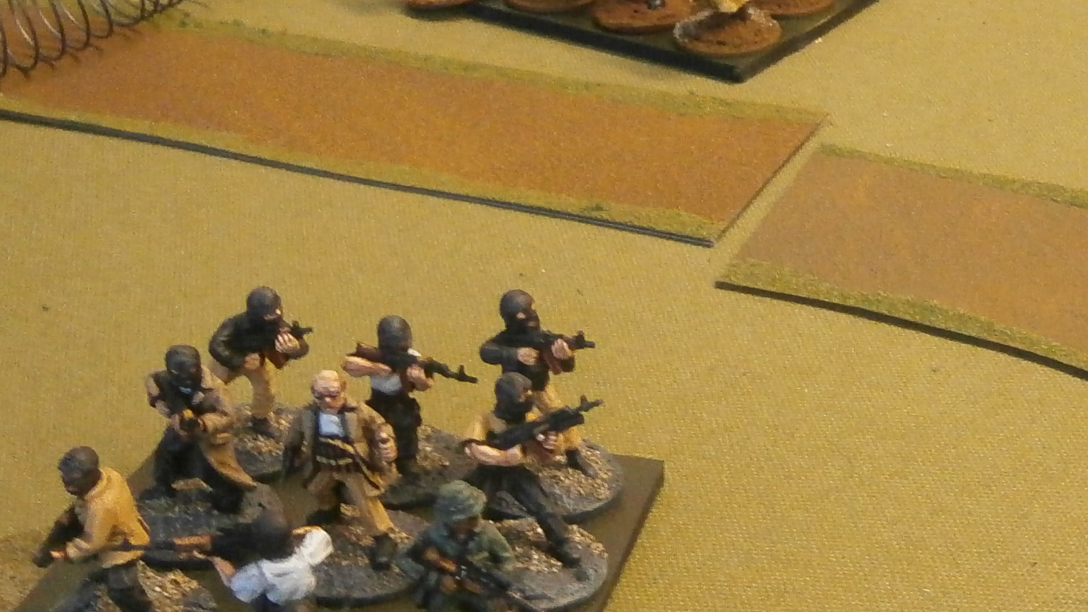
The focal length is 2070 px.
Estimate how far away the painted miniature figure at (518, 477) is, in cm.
30.5
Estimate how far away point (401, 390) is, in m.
0.310
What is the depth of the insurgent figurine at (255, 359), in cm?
33.7
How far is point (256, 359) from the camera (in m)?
0.330
